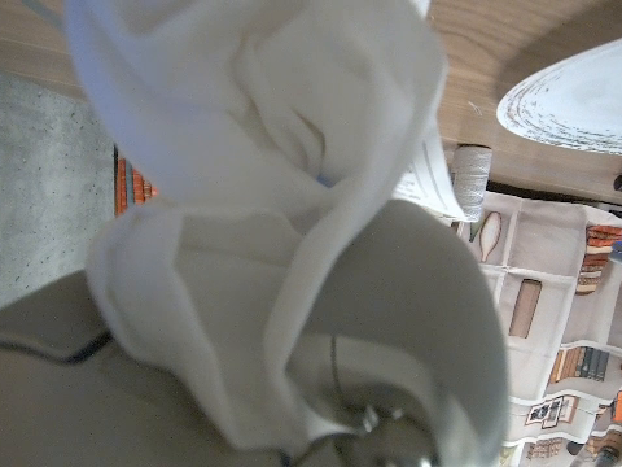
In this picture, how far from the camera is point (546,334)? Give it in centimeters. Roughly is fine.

Around 84 centimeters.

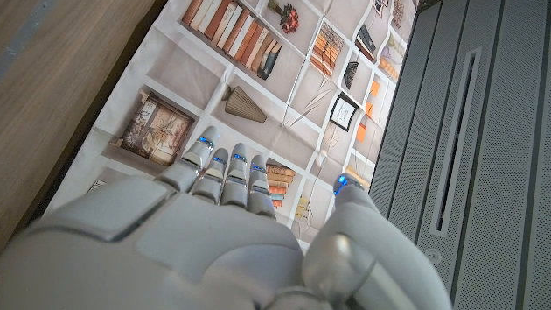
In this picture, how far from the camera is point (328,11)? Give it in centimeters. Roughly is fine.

Around 70 centimeters.

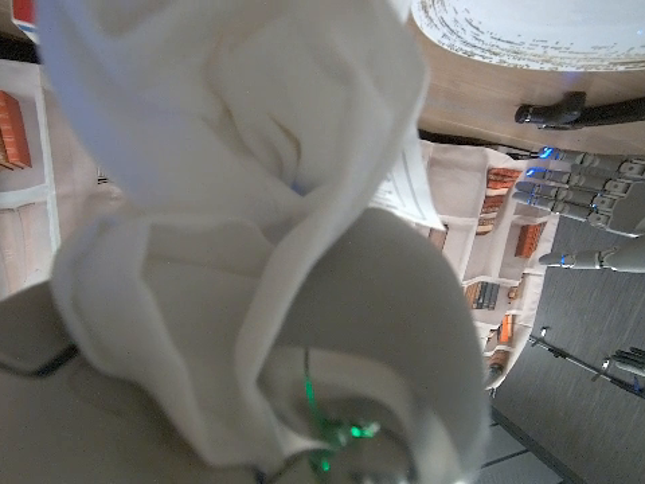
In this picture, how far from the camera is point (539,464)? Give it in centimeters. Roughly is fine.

Around 195 centimeters.

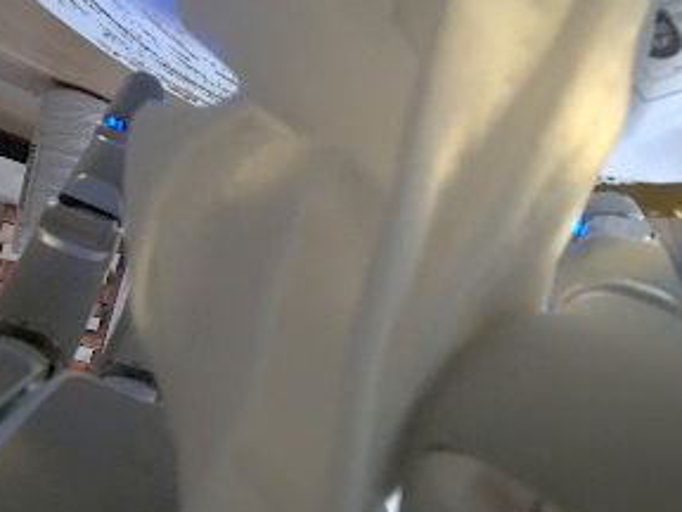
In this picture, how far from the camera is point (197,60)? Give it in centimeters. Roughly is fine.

Around 20 centimeters.

